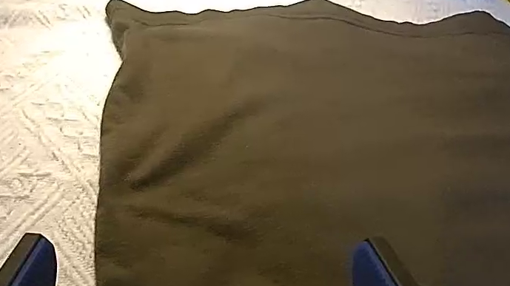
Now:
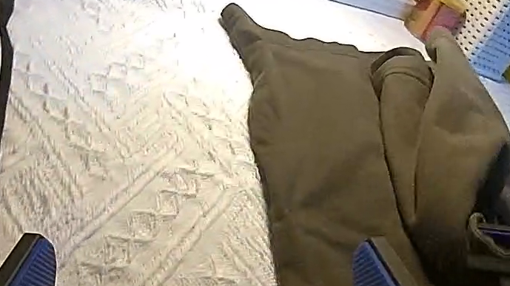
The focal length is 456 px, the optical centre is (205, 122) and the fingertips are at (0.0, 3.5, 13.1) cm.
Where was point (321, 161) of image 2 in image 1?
[174, 135]
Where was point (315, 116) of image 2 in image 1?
[181, 91]
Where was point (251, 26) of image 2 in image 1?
[129, 16]
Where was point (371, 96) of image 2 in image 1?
[267, 53]
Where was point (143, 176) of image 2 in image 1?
out of view
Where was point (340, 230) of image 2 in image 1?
[186, 203]
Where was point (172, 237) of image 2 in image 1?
out of view
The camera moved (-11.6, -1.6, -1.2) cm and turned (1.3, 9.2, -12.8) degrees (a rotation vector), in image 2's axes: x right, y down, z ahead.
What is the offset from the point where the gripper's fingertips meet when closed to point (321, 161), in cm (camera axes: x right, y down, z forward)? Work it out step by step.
Same point in image 1: (174, 135)
Lens distortion: small
With the camera's turn undone = (174, 135) rotated by (-1.3, -9.2, 12.8) degrees = (96, 130)
Shift in x = 96 - 321 = -225 px
Pixels from centre = 96 - 205 = -109 px
Depth = (focal length × move right - pixels from centre × move ahead) / shift = (456 × (-11.6) - (-109) × (-1.2)) / (-225) = (-5289.6 - 130.8) / (-225) = -5420.4 / (-225) = 24.1 cm
Right of the camera ≈ 6.3 cm
Down from the camera ≈ 2.1 cm
From the fingertips = (right, down, depth) - fingertips = (6.3, 2.1, 24.1) - (0.0, 3.5, 13.1) = (6.3, -1.4, 11.0) cm
Would closing now pinch that exact spot? no
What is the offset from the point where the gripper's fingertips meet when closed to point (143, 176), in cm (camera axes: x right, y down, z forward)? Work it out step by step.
Same point in image 1: out of view, so can't triangulate
Estimated depth ≈ 19.3 cm
Right of the camera = (x - centre x) × depth / focal length = (143 - 205) × 19.3 / 456 = -2.6 cm
Down from the camera = (y - centre y) × depth / focal length = (176 - 122) × 19.3 / 456 = 2.3 cm
From the fingertips = (right, down, depth) - fingertips = (-2.6, 2.3, 19.3) - (0.0, 3.5, 13.1) = (-2.6, -1.2, 6.2) cm
Would closing now pinch that exact spot? no
